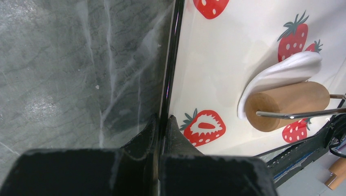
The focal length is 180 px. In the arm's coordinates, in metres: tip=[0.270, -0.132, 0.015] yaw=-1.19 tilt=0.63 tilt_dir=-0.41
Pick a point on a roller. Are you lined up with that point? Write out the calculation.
Roller: pixel (289, 104)
Going straight down, the gripper lands at: (161, 115)
Offset right in the picture ≈ 0.123 m
Offset up in the picture ≈ 0.000 m
Picture right, in the arm's axes = (cos(yaw), sin(yaw)) = (cos(-1.19), sin(-1.19)) = (0.372, -0.928)
Picture up, in the arm's axes = (-sin(yaw), cos(yaw)) = (0.928, 0.372)
Move = offset right × picture right + offset up × picture up = 0.123 × (0.372, -0.928) + 0.000 × (0.928, 0.372) = (0.046, -0.114) m
Target = tip + move = (0.270, -0.132) + (0.046, -0.114) = (0.316, -0.246) m
Distance to move = √(0.046² + (-0.114)²) = 0.123 m
Lined up (within 0.02 m)? 0.123 ≥ 0.02, so no
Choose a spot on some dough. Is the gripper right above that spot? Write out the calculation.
Dough: pixel (285, 67)
Going straight down, the gripper lands at: (161, 115)
Offset right in the picture ≈ 0.140 m
Offset up in the picture ≈ 0.030 m
Picture right, in the arm's axes = (cos(yaw), sin(yaw)) = (cos(-1.19), sin(-1.19)) = (0.372, -0.928)
Picture up, in the arm's axes = (-sin(yaw), cos(yaw)) = (0.928, 0.372)
Move = offset right × picture right + offset up × picture up = 0.140 × (0.372, -0.928) + 0.030 × (0.928, 0.372) = (0.080, -0.119) m
Target = tip + move = (0.270, -0.132) + (0.080, -0.119) = (0.350, -0.251) m
Distance to move = √(0.080² + (-0.119)²) = 0.143 m
Lined up (within 0.02 m)? 0.143 ≥ 0.02, so no
